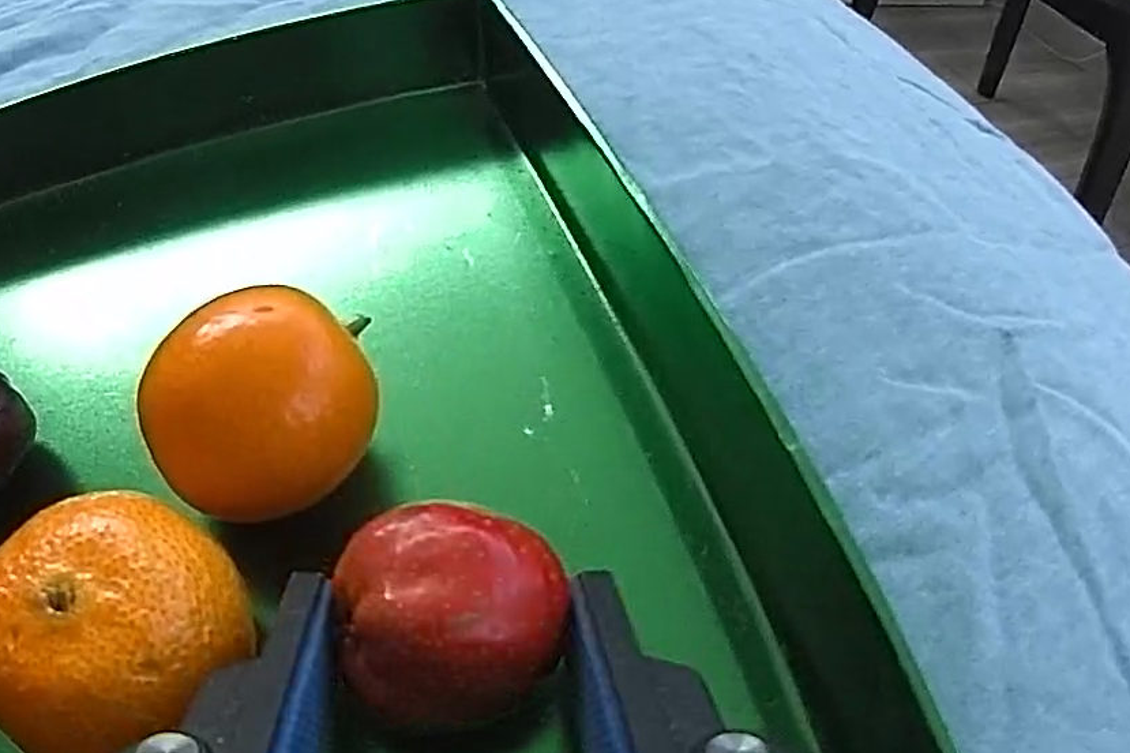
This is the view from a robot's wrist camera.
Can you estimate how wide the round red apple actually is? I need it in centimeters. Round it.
3
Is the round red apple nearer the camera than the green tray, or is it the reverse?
round red apple
